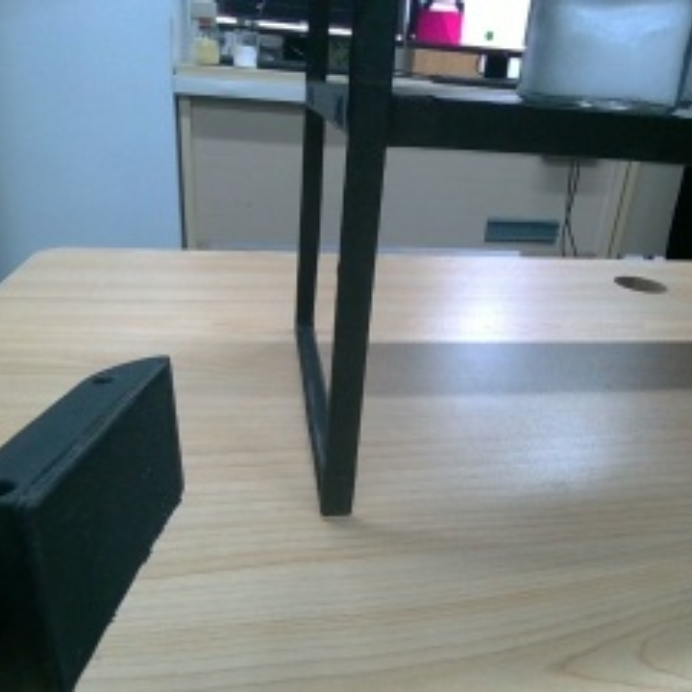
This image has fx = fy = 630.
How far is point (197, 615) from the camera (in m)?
0.22
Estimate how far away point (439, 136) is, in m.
0.21
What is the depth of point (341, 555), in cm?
25.1
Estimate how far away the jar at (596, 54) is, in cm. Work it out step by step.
Real span ≈ 5.9 cm
Opposite edges: (526, 54), (687, 54)
Span in the image = 687 − 526 = 161 px
Depth = focal length × real span ÷ span in the image = 630 × 5.9 ÷ 161 = 23.1 cm
